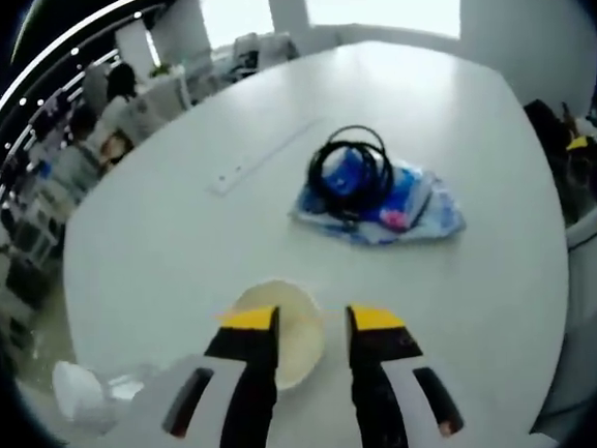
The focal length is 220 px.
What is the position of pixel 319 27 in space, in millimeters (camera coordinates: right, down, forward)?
(210, -2327, 1820)

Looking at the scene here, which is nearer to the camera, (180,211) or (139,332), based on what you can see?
(139,332)

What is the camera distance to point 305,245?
0.25m

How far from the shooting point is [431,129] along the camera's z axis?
0.36 metres

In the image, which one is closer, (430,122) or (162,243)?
(162,243)

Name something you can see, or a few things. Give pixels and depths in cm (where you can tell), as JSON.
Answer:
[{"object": "clear plastic cup", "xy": [124, 383]}, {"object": "coiled black cable", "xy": [347, 169]}, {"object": "white round table", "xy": [176, 231], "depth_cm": 30.9}, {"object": "long flat strip", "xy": [264, 155], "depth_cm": 38.5}, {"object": "cream paper cup", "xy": [297, 334]}, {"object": "blue patterned bag", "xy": [414, 200], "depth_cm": 22.5}]

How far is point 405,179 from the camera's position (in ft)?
0.78

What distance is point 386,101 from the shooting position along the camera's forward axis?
463 millimetres

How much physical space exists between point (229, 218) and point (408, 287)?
0.808 feet

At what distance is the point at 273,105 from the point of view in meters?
0.55

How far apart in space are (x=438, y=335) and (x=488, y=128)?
0.50 m

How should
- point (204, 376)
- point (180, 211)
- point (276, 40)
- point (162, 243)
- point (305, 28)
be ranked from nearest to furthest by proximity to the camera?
point (204, 376) < point (162, 243) < point (180, 211) < point (276, 40) < point (305, 28)

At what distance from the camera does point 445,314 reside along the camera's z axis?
0.17 meters

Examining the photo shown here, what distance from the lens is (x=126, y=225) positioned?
0.35 meters

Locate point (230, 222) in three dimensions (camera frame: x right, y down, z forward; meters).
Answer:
(-0.096, -0.001, 0.298)

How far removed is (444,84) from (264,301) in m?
0.87

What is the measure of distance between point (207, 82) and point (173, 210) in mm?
2373

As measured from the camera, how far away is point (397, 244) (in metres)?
0.23
